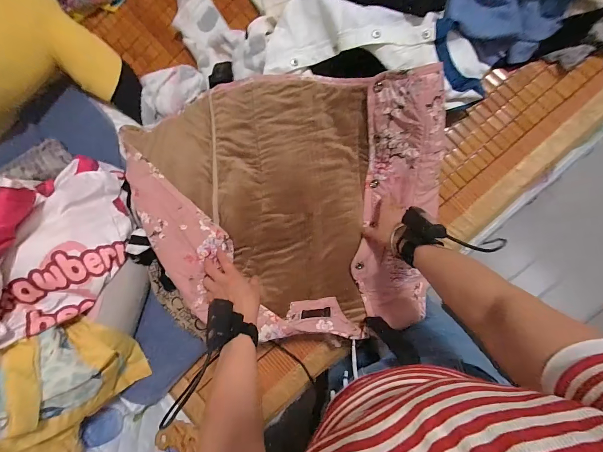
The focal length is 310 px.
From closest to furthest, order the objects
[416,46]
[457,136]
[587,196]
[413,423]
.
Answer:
[413,423]
[416,46]
[457,136]
[587,196]

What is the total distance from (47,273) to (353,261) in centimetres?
51.4

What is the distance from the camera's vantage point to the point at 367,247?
592 mm

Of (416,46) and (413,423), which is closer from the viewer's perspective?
(413,423)

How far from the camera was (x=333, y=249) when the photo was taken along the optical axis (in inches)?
23.80

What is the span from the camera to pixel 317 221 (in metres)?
0.597

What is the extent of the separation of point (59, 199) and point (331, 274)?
0.499m

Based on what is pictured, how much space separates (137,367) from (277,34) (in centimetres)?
69.8

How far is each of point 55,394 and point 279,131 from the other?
1.809 ft

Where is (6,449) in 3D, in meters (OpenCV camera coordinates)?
(-0.422, 0.320, 0.439)

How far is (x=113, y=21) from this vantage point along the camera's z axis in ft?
2.455

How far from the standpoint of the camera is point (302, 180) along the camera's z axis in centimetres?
58.4

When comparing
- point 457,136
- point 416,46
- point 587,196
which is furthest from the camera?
point 587,196

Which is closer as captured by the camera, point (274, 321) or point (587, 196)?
point (274, 321)

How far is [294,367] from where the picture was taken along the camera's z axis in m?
0.695

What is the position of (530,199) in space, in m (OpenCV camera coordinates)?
(0.467, -0.054, 0.627)

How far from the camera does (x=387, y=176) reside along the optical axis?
62.0cm

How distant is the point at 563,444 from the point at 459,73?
1.897 ft

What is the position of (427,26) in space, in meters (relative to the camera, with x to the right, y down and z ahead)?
(0.220, -0.348, 0.537)

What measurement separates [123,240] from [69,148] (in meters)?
0.325

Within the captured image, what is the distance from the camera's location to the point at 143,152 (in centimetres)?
61.0

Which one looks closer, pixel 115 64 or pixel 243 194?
pixel 243 194

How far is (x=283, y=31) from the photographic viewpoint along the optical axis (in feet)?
1.918
